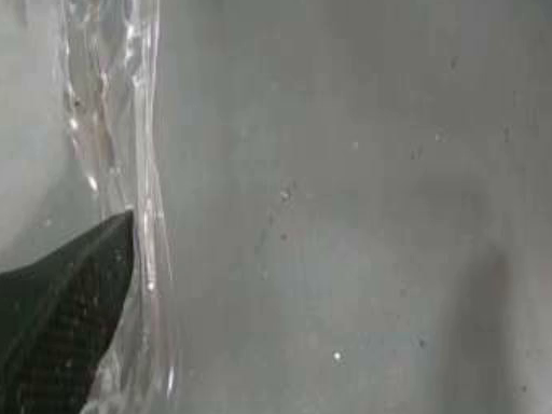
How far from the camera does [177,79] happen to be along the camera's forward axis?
0.508 feet

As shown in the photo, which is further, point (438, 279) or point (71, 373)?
point (438, 279)

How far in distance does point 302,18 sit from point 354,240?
0.186 ft

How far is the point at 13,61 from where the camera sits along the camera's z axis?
0.15 meters

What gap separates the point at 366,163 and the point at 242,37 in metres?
0.05

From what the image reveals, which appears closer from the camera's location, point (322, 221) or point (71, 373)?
point (71, 373)

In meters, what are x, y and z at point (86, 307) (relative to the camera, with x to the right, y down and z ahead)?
(-0.034, 0.014, 0.097)

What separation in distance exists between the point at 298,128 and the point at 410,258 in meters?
0.04

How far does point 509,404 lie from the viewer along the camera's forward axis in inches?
5.13

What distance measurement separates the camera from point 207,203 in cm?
14.5

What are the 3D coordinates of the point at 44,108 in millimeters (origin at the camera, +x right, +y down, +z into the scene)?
(-64, -21, 149)

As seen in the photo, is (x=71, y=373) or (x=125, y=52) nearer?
(x=71, y=373)

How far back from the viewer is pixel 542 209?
0.477 ft

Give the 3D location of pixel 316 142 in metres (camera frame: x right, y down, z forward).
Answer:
(0.012, -0.014, 0.151)

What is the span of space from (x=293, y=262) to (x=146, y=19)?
0.07 metres

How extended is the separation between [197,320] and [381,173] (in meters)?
0.06

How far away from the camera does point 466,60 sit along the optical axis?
159 mm

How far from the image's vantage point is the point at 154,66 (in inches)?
6.09

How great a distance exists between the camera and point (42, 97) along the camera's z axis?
5.89 inches

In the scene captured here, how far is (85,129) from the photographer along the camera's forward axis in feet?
0.48

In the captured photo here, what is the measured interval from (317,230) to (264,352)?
2.9 cm
